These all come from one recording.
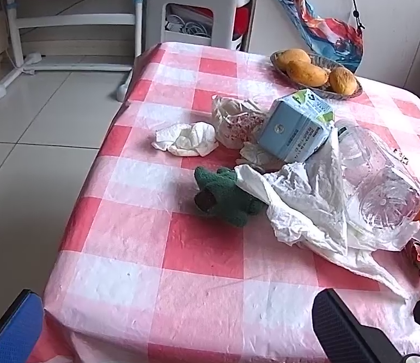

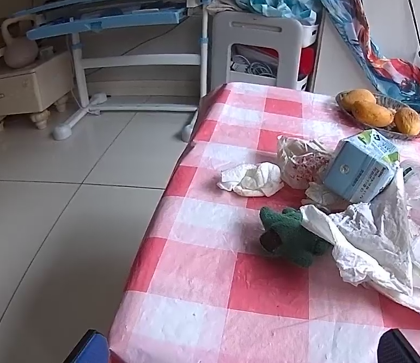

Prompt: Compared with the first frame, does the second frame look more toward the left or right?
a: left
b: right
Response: a: left

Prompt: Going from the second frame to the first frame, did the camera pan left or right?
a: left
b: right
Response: b: right

